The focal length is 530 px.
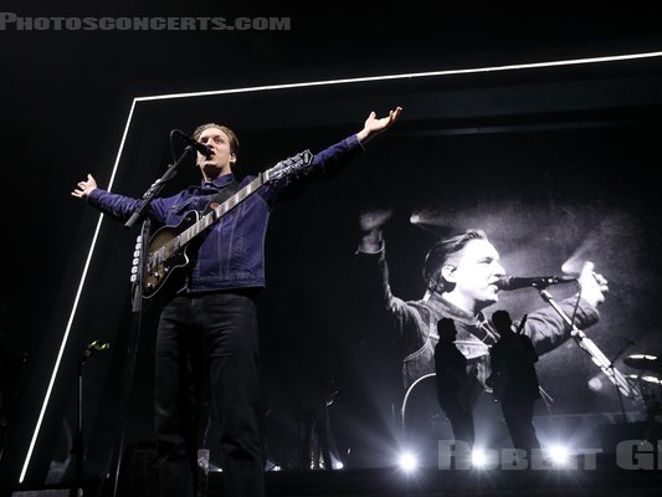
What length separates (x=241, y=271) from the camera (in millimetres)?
2441

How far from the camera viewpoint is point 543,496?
2.77 m

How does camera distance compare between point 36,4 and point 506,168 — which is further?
point 506,168

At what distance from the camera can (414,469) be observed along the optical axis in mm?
3084

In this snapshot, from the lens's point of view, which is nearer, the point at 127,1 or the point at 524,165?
the point at 127,1

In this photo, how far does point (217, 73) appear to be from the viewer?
7.06 metres

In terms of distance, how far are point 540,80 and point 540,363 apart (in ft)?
11.5

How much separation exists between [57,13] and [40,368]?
3843 millimetres

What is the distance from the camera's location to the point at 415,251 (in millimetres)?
6700

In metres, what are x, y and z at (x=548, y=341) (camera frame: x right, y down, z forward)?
(2.59, 1.10, 6.26)

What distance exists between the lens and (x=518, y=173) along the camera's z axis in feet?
22.1

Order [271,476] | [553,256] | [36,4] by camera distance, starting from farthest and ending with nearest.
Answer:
[553,256] → [36,4] → [271,476]

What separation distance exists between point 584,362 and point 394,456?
245 centimetres

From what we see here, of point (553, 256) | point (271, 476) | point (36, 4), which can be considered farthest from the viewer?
point (553, 256)

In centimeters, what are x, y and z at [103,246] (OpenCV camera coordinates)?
(-286, -2, 674)

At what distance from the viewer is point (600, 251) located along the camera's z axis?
6308mm

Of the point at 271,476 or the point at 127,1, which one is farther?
the point at 127,1

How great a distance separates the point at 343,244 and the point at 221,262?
444 centimetres

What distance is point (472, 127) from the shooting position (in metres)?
6.91

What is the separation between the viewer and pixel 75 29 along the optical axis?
5.87 meters

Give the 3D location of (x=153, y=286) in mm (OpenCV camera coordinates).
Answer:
(-887, 189, 2673)

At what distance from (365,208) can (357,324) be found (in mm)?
1524

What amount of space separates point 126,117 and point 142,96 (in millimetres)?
377
